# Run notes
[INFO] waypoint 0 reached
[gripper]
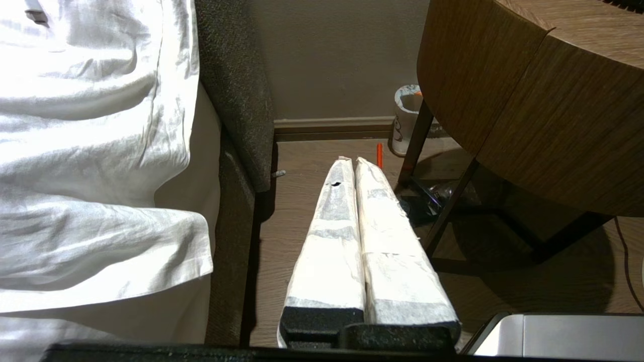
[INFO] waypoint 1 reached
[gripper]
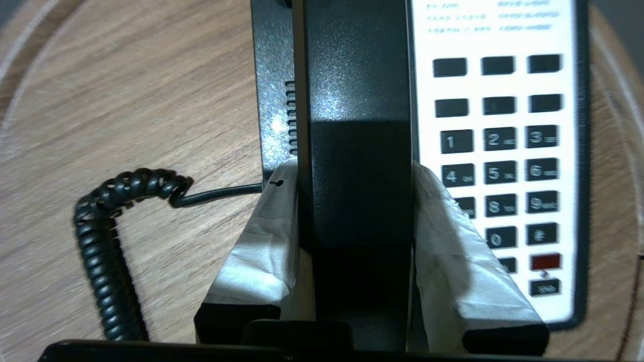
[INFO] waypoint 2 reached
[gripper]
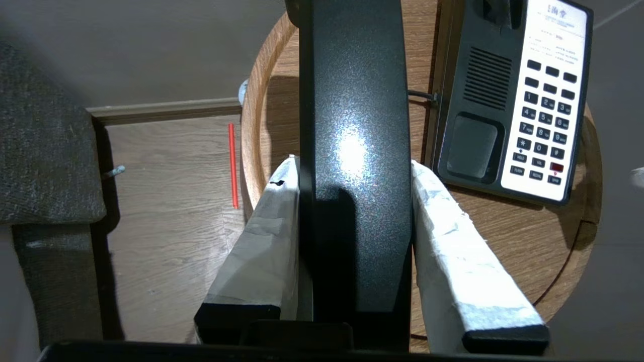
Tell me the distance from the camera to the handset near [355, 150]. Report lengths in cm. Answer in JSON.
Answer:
{"result_cm": 9.3}
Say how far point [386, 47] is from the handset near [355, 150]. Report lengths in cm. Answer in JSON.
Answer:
{"result_cm": 3.4}
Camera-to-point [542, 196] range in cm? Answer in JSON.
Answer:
{"result_cm": 30.8}
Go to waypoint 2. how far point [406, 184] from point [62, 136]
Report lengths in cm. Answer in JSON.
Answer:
{"result_cm": 62.9}
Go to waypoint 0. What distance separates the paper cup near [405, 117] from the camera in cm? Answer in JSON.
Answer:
{"result_cm": 82.1}
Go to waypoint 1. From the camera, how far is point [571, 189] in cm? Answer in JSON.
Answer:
{"result_cm": 14.8}
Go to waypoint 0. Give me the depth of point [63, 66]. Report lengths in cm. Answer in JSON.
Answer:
{"result_cm": 22.9}
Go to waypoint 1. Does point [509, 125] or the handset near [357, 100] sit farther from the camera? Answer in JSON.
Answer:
{"result": "point [509, 125]"}
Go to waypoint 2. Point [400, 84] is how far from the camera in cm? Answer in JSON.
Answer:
{"result_cm": 9.8}
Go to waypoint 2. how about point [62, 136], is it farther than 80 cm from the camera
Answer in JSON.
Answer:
{"result": false}
